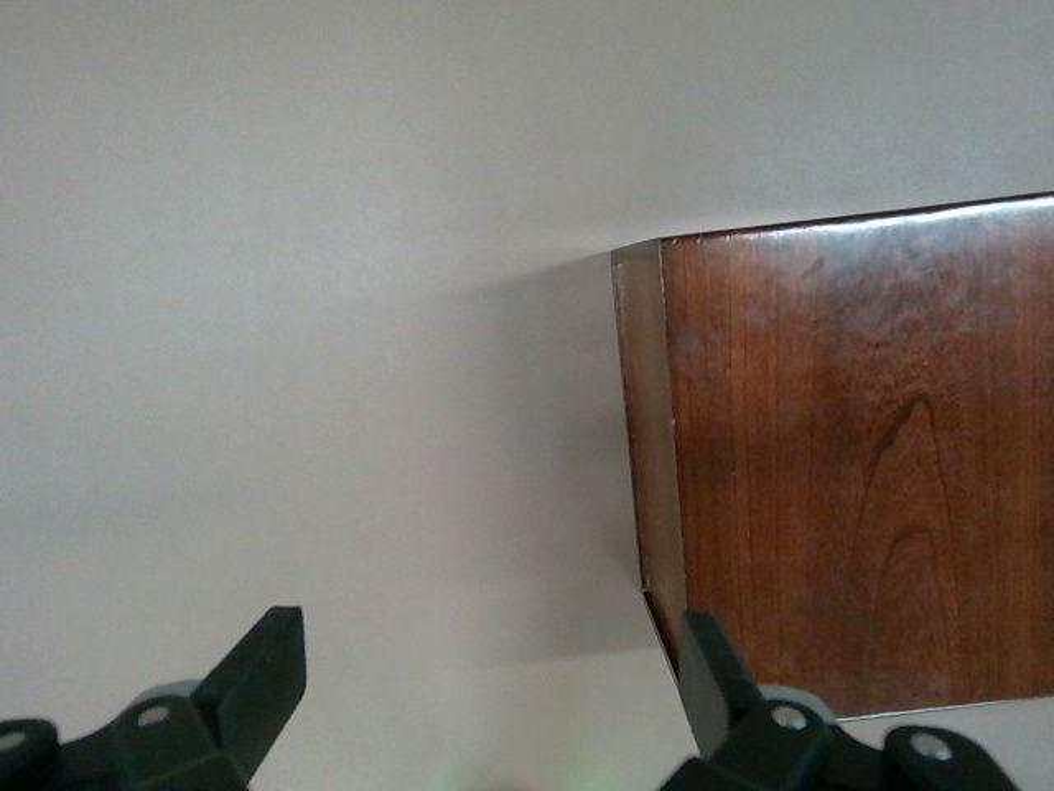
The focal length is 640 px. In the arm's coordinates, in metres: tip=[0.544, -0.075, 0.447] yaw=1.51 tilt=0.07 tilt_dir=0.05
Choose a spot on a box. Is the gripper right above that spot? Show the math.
Box: pixel (857, 444)
Spot straight below the gripper: (517, 393)
Offset right in the image ≈ 0.220 m
Offset up in the image ≈ -0.008 m
Image right, in the arm's axes = (cos(yaw), sin(yaw)) = (cos(1.51), sin(1.51)) = (0.061, 0.998)
Image up, in the arm's axes = (-sin(yaw), cos(yaw)) = (-0.998, 0.061)
Move = offset right · image right + offset up · image up = 0.220 · (0.061, 0.998) + (-0.008) · (-0.998, 0.061) = (0.021, 0.219) m
Goal = tip + move = (0.544, -0.075) + (0.021, 0.219) = (0.565, 0.144) m
Length of the move = √(0.021² + 0.219²) = 0.220 m
Lined up (within 0.02 m)? 0.220 ≥ 0.02, so no
